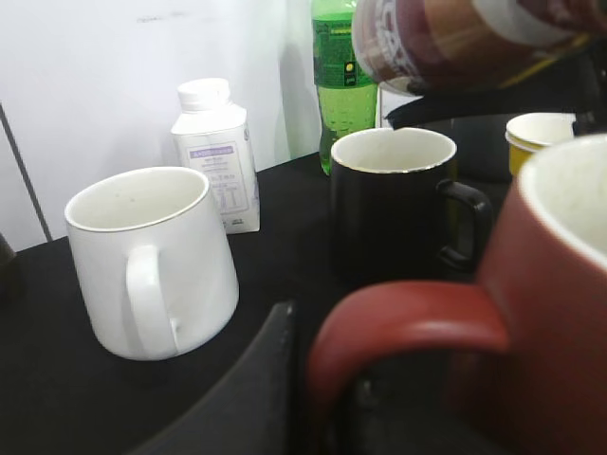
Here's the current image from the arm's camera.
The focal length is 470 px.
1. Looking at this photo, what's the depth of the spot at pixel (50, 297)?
32.7 cm.
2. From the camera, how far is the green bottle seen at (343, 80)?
42.8 cm.
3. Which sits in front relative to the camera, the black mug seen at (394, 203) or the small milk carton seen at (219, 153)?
The black mug.
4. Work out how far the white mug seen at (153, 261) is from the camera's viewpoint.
22.4 cm.
